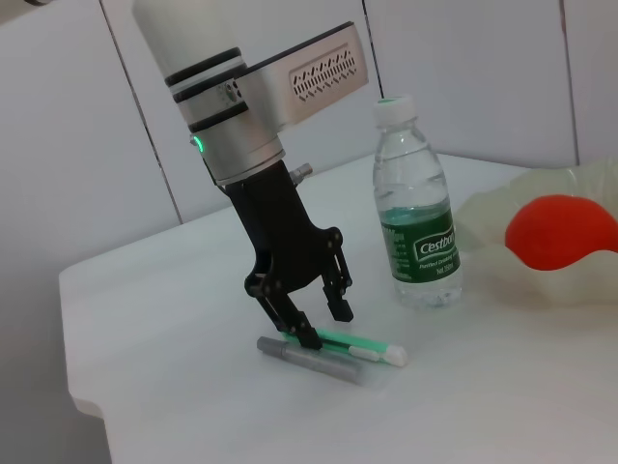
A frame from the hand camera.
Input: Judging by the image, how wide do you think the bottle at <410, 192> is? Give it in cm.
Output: 5.7
